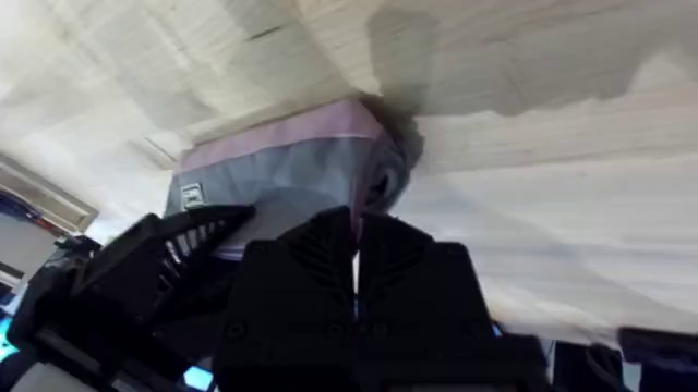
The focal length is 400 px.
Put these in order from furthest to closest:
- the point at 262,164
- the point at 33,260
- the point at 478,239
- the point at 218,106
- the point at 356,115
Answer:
the point at 33,260 → the point at 478,239 → the point at 218,106 → the point at 262,164 → the point at 356,115

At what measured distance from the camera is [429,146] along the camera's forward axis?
26.0 cm

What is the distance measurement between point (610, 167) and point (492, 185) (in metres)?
0.070

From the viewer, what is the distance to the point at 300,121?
0.832 ft

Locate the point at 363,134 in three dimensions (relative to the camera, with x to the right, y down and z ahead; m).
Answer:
(0.006, -0.032, 0.229)

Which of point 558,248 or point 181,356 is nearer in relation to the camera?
point 181,356

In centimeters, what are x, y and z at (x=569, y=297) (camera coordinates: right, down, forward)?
(19.8, 9.9, 36.6)

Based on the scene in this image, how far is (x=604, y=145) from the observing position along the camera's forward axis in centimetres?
21.2

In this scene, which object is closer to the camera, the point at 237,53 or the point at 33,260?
the point at 237,53

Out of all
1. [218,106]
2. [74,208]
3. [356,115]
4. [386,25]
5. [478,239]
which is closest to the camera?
[386,25]

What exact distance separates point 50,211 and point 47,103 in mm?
326

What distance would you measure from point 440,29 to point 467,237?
0.199 m

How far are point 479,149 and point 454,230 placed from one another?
10.6 centimetres

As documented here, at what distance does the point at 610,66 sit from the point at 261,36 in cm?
17.9

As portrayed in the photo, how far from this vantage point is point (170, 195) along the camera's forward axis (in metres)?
0.341

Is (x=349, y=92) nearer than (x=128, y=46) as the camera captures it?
Yes

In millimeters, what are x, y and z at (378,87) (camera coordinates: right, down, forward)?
(15, -60, 232)

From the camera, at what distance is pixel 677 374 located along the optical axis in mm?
376

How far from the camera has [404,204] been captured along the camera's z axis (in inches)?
12.93

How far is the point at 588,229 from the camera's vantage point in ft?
0.905

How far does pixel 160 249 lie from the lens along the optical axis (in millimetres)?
233

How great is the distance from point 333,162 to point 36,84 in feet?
1.066

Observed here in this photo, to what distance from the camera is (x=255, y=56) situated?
24.5 centimetres
